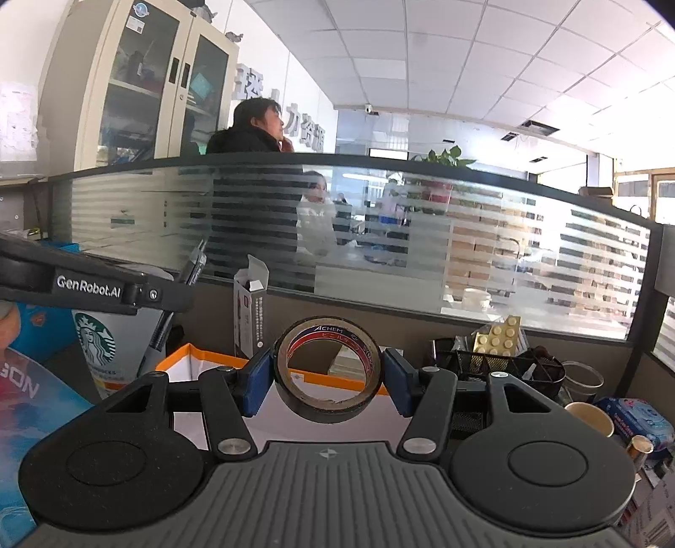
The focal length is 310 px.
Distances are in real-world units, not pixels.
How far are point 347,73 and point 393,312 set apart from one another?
367.5 cm

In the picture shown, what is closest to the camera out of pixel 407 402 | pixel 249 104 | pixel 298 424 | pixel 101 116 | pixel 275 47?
pixel 407 402

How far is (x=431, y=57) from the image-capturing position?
2.422 meters

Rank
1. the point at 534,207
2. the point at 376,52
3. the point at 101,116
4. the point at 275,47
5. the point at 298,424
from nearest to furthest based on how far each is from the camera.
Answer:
the point at 298,424, the point at 534,207, the point at 101,116, the point at 275,47, the point at 376,52

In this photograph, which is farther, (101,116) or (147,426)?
(101,116)

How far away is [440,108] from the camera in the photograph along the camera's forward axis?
3866 mm

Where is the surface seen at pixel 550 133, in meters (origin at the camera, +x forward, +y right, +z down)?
(3.477, 3.419, -2.221)

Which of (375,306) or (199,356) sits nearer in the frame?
(199,356)

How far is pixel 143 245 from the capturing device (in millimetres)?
573

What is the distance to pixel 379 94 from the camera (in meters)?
3.762

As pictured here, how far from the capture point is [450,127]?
427.1 cm

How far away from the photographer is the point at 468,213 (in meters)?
0.403

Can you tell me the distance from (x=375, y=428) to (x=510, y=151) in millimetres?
5336

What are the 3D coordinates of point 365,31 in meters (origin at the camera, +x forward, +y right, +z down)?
(2.135, 0.359, -2.204)

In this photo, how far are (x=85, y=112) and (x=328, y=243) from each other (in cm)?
83.3

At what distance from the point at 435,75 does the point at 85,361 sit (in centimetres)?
380.9

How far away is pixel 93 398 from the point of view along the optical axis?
34.4 cm

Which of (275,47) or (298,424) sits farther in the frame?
(275,47)

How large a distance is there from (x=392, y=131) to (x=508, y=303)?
4781 millimetres

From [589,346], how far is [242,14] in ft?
8.975

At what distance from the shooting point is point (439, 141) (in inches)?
172.67

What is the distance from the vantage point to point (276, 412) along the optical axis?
33.9cm

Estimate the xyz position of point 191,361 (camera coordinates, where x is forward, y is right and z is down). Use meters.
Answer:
(0.349, -0.162, 0.098)
